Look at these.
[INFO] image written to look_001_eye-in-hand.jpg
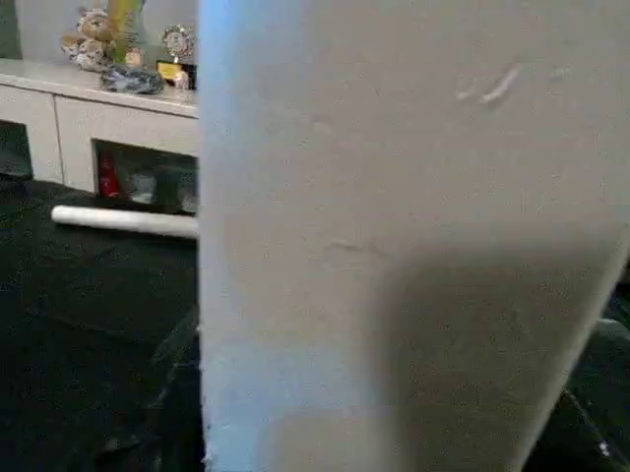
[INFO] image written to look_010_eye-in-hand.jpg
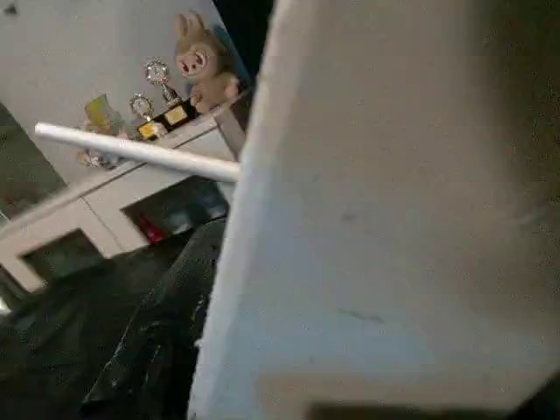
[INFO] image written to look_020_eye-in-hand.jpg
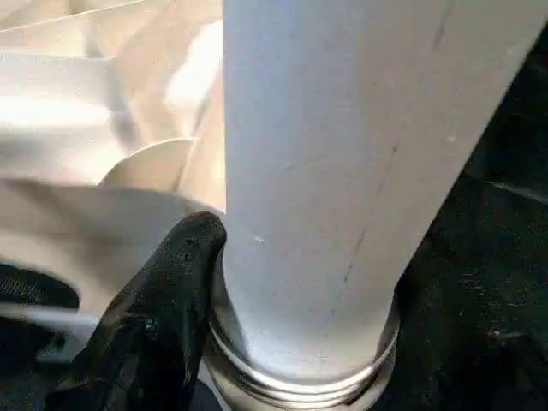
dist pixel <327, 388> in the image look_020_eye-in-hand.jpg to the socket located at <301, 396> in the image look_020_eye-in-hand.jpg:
0.3in.
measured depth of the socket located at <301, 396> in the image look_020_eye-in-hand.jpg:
3.2in.
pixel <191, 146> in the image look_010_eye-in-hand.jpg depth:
23.9in.
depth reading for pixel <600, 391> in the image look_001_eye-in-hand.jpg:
12.8in.
